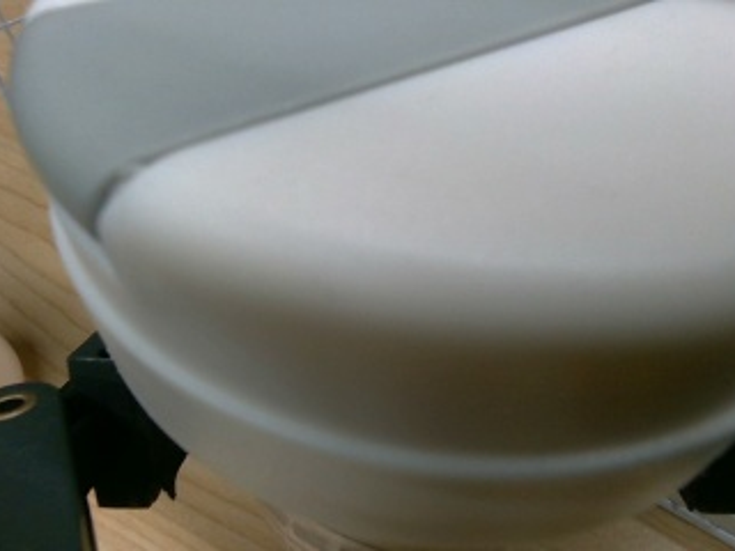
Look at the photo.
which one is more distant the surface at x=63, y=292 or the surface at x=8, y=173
The surface at x=8, y=173.

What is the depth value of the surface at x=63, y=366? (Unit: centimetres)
18.5 cm.

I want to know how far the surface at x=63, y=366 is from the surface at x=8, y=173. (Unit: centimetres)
14.5 cm.

